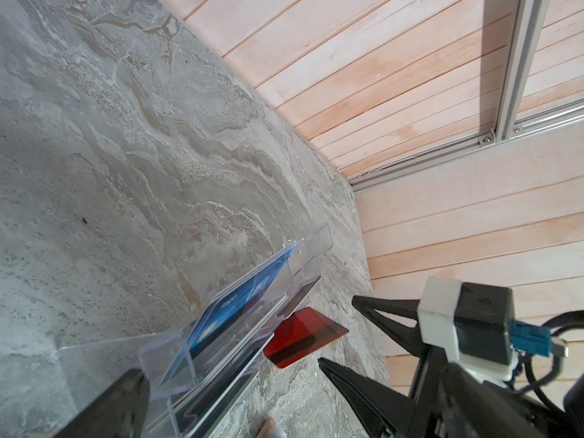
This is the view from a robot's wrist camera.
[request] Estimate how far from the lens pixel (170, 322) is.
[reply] 23.0 centimetres
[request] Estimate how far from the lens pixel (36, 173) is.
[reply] 17.4 centimetres
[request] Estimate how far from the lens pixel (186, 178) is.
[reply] 27.9 centimetres
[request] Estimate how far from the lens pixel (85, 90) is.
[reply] 21.2 centimetres
